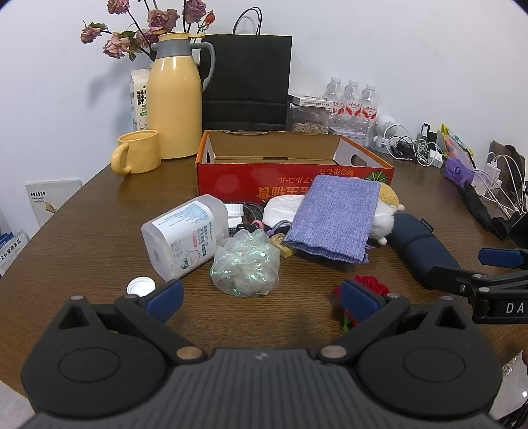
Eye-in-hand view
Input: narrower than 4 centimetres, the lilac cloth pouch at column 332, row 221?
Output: no
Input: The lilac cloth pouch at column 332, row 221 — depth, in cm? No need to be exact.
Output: 27 centimetres
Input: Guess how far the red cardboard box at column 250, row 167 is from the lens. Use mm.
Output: 333 millimetres
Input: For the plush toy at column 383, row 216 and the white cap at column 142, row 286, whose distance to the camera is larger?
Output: the plush toy
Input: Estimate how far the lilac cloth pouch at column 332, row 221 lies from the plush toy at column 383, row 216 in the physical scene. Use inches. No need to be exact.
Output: 3 inches
